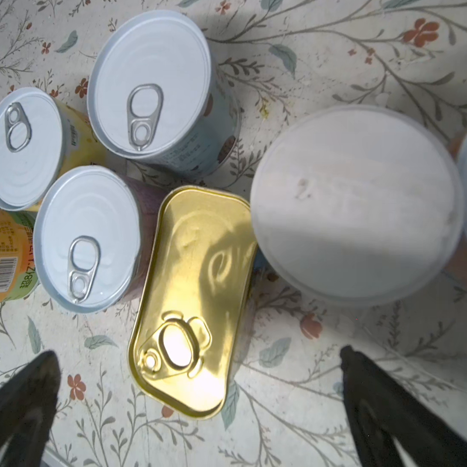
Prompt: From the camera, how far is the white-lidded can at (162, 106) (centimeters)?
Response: 14.8 centimeters

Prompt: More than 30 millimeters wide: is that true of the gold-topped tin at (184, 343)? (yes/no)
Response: yes

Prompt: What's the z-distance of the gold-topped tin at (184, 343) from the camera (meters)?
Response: 0.141 meters

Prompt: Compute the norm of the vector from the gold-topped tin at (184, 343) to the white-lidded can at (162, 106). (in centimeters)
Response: 11.2 centimeters

